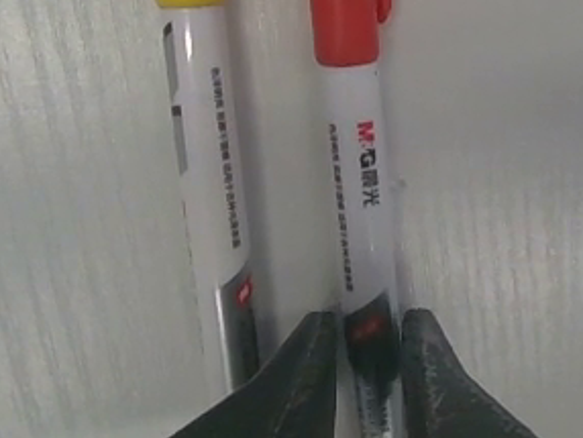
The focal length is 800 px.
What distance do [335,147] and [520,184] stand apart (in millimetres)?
37

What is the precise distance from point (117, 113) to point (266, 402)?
0.061m

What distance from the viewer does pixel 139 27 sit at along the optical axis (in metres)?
0.136

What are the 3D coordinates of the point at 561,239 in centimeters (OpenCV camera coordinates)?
(5.2, 0.4, 14.9)

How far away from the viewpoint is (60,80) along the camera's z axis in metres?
0.139

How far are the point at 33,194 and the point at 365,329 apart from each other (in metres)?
0.062

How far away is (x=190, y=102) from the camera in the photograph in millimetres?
131

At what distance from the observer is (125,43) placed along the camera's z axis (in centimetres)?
13.7

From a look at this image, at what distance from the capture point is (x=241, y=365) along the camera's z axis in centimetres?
14.6

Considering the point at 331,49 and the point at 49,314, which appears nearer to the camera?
the point at 331,49

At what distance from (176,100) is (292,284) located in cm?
4.1

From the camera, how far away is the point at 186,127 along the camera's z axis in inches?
5.24

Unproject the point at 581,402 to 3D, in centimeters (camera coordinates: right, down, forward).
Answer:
(6.1, 3.9, 16.0)

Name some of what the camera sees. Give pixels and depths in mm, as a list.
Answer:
- red-capped pen (355, 125): 135 mm
- yellow-capped pen (190, 64): 130 mm

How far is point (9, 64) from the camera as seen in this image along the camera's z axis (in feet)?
0.452

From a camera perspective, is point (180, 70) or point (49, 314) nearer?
point (180, 70)

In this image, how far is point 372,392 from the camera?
0.148m
